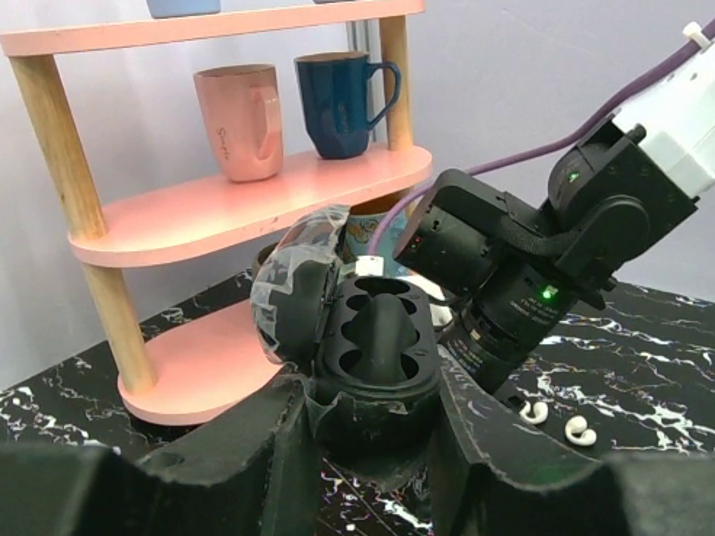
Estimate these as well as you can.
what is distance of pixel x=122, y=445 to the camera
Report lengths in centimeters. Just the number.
54

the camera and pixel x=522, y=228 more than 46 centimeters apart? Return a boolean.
false

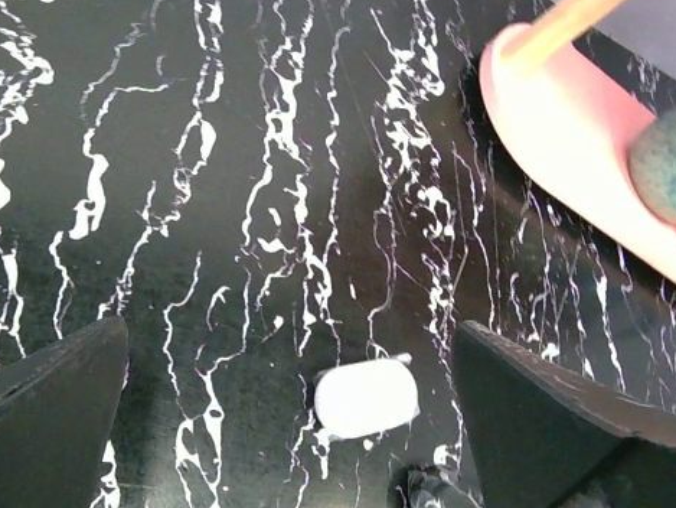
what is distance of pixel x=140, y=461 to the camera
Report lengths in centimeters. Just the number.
27

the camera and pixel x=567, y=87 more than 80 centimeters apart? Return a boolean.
false

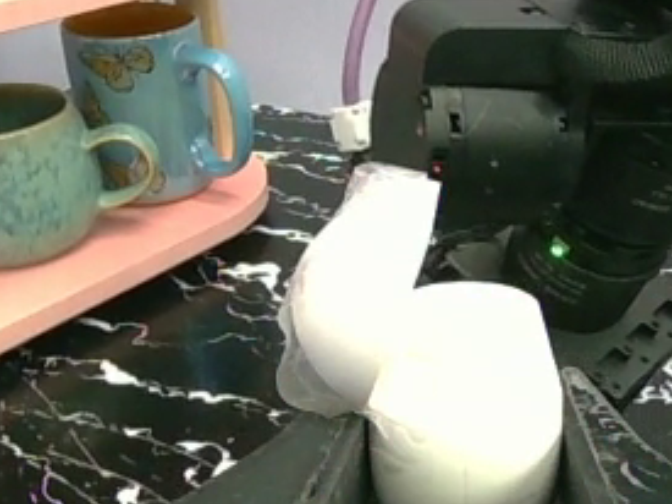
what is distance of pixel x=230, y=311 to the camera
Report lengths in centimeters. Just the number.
59

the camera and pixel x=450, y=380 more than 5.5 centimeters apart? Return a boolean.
true

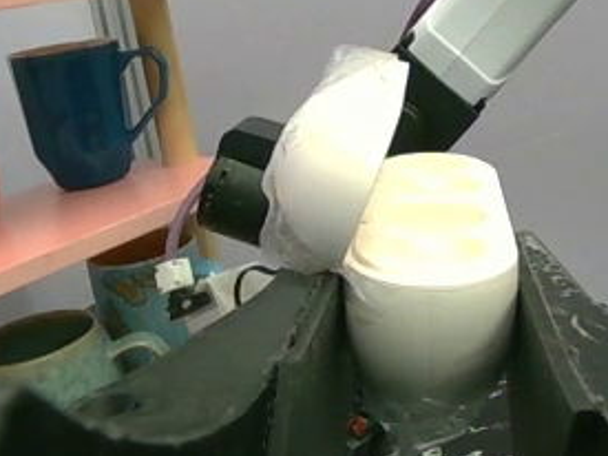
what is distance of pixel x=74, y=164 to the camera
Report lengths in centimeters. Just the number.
71

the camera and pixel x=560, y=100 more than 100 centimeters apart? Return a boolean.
false

